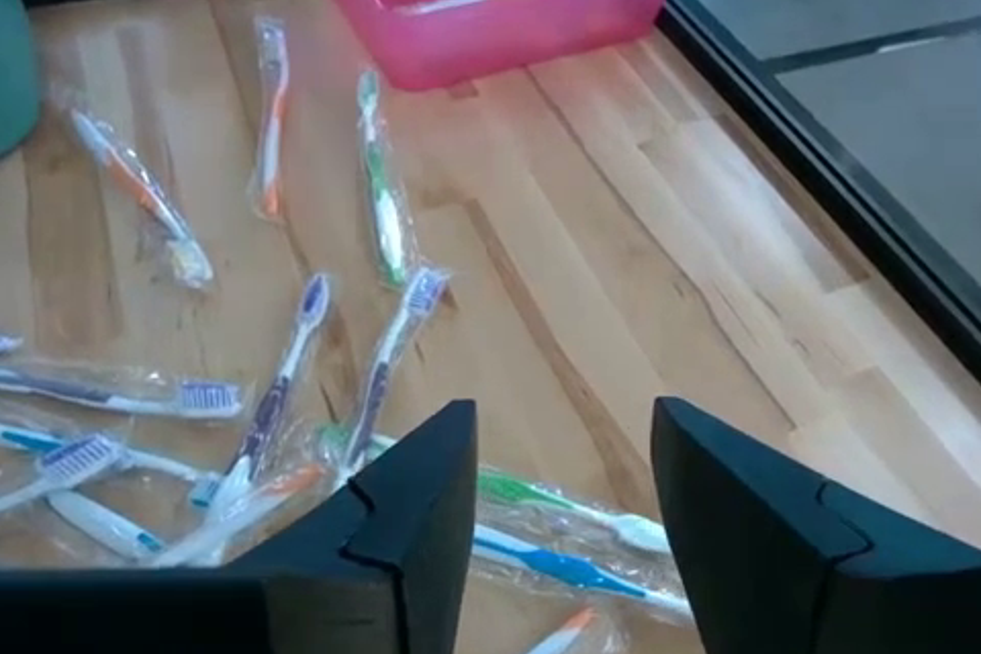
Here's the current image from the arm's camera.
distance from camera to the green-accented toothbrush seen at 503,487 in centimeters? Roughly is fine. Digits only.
32
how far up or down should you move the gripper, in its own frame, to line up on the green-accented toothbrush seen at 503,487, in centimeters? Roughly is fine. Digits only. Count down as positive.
13
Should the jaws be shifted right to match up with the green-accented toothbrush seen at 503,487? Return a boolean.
false
